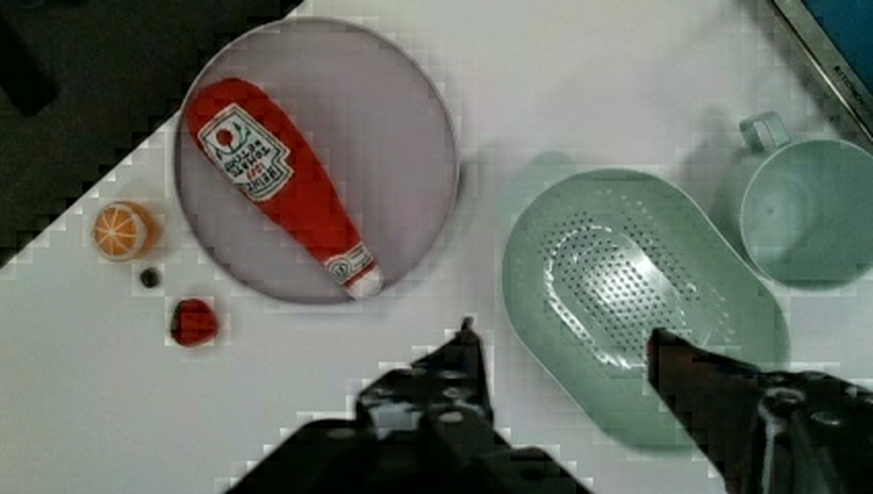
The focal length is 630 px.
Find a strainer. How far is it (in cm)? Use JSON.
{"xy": [639, 299], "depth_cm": 54.2}
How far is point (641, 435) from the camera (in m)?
0.50
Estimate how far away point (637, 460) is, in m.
0.57
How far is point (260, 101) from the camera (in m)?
0.51
